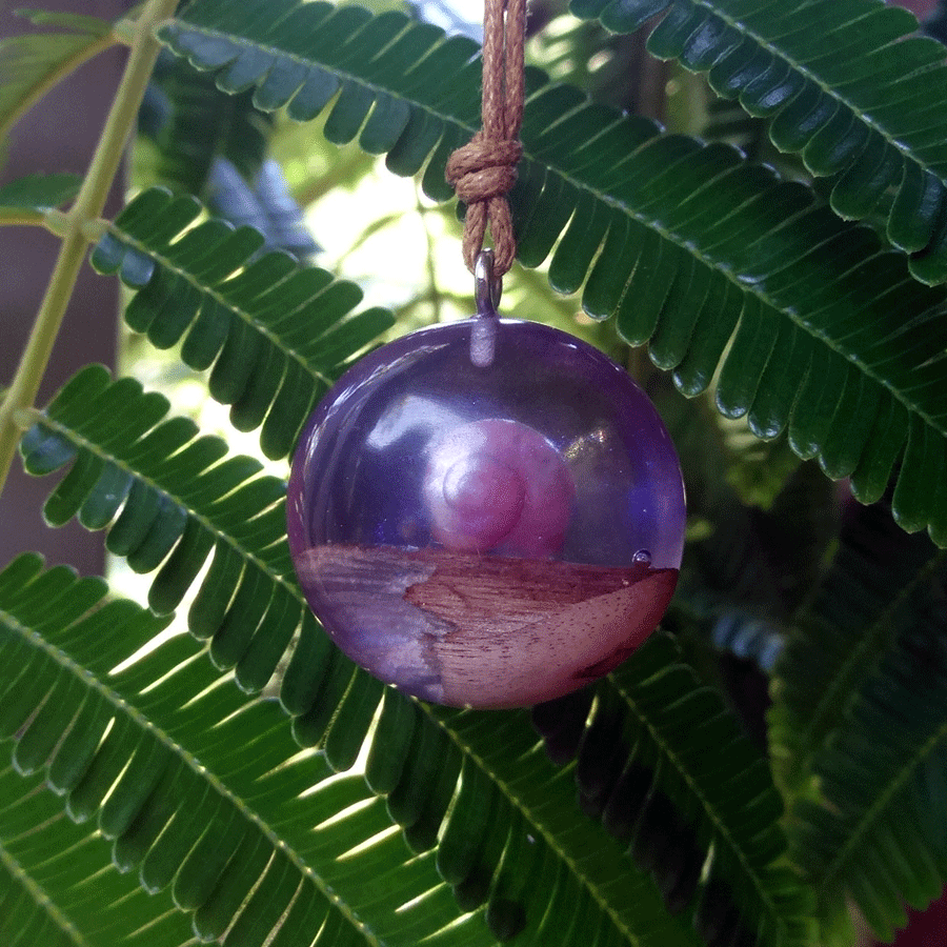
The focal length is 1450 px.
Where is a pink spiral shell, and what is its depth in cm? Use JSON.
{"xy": [498, 490], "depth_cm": 10.9}
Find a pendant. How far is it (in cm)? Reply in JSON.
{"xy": [486, 512], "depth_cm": 10.9}
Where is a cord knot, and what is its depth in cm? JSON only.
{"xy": [484, 168], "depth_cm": 12.2}
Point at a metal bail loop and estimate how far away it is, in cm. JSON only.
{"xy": [485, 310], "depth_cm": 12.3}
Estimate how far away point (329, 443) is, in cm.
11.5
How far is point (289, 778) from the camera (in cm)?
13.4
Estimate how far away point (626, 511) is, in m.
0.112
